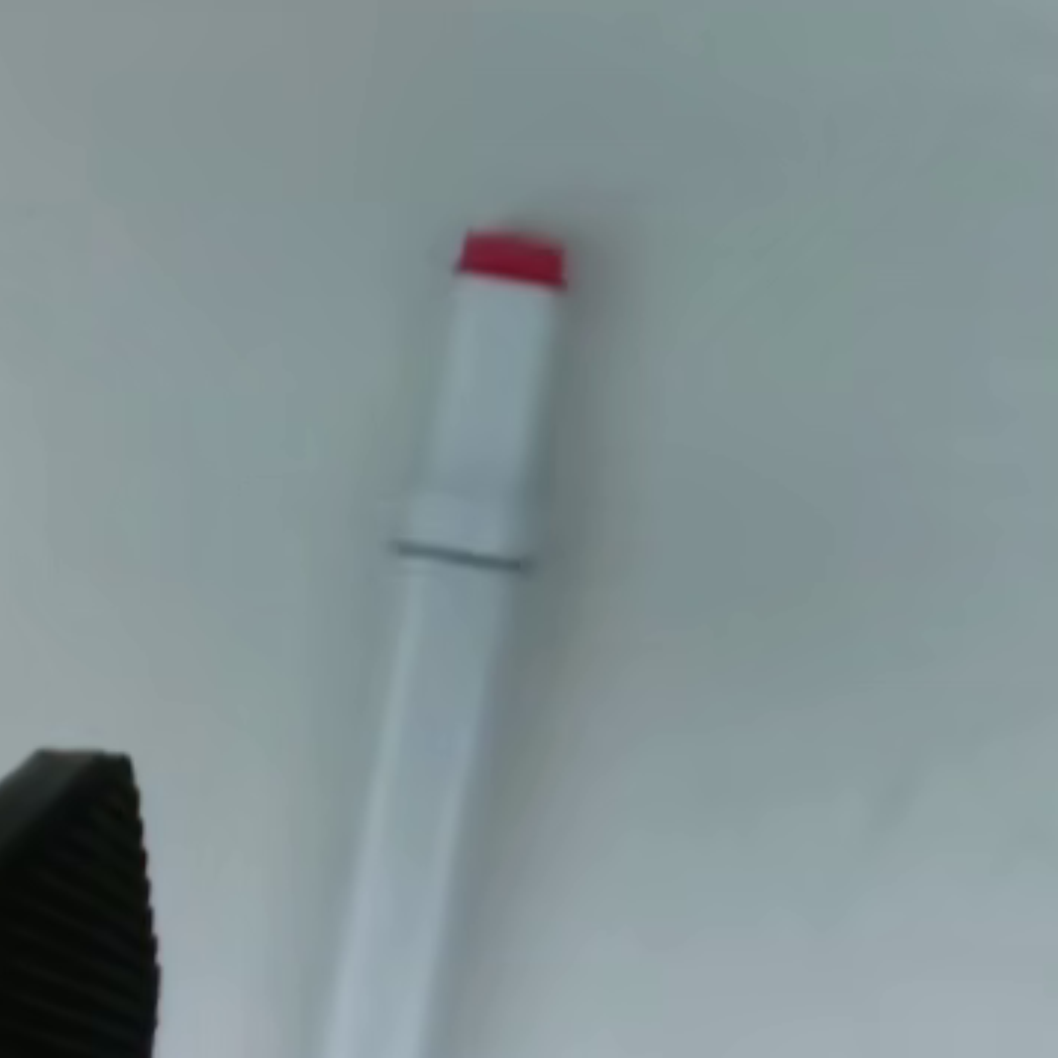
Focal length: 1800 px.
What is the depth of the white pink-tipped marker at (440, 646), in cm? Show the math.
True size ≈ 1.2 cm
Opposite edges: (393, 638), (499, 656)
Size in pixels = sqrt((499 - 393)^2 + (656 - 638)^2) = 108 px
Depth = focal length * true size / size in pixels = 1800 * 1.2 / 108 = 20.0 cm
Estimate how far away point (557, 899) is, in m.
0.210
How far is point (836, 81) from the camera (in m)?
0.216
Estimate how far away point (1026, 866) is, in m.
0.214
